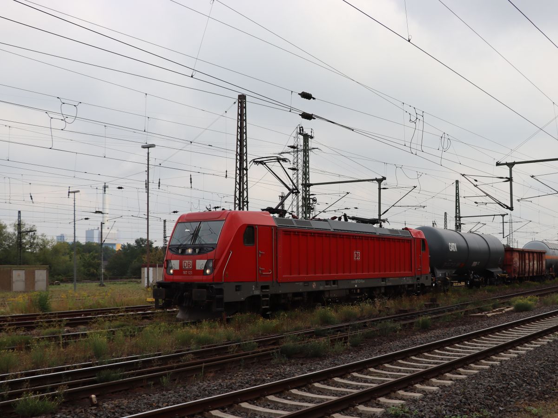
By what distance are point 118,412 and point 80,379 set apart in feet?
7.40

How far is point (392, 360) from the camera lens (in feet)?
36.1

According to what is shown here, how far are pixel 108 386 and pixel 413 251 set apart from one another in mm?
19520

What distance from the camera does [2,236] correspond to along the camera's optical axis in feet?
231

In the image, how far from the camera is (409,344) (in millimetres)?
13376

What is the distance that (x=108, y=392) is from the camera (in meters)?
8.55

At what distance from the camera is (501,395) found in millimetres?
8314

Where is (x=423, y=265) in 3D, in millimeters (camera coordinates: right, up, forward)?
(7792, -3045, 26285)

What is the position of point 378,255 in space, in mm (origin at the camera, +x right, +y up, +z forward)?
(4583, -2155, 22502)

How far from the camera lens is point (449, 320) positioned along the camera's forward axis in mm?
18268

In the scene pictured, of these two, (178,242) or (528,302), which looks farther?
(528,302)

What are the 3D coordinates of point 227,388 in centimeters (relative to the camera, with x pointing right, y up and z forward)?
(-94, -325, 882)

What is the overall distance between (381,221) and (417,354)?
12461mm

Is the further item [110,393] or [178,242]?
[178,242]

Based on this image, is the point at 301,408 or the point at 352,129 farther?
the point at 352,129

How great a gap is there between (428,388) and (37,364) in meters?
7.96

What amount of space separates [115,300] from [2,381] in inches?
597

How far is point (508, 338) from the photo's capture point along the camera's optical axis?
559 inches

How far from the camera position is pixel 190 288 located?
15623 millimetres

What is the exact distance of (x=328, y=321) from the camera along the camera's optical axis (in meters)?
16.8

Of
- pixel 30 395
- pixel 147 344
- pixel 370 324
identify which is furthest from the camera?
pixel 370 324

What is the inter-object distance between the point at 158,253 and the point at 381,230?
51.0 metres

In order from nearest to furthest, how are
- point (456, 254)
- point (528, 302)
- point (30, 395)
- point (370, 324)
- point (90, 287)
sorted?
1. point (30, 395)
2. point (370, 324)
3. point (528, 302)
4. point (456, 254)
5. point (90, 287)
